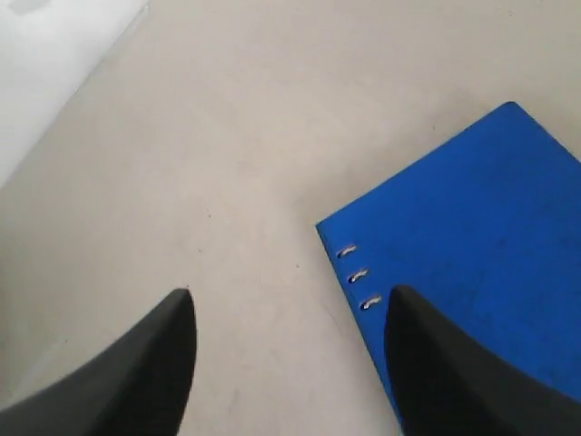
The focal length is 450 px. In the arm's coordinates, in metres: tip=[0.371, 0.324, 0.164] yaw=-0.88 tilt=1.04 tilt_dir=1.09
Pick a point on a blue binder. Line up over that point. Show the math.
Blue binder: at (475, 226)
Where the gripper would land: (460, 405)
Offset right in the image ≈ 0.032 m
Offset up in the image ≈ 0.093 m
Image right, in the arm's axes = (cos(yaw), sin(yaw)) = (cos(-0.88), sin(-0.88)) = (0.637, -0.771)
Image up, in the arm's axes = (-sin(yaw), cos(yaw)) = (0.771, 0.637)
Move = offset right * image right + offset up * image up = 0.032 * (0.637, -0.771) + 0.093 * (0.771, 0.637) = (0.092, 0.035) m
Target = tip + move = (0.371, 0.324) + (0.092, 0.035) = (0.463, 0.359) m
Distance to move = sqrt(0.092^2 + 0.035^2) = 0.098 m
Lined up before the move (within 0.02 m)? 0.098 >= 0.02, so no
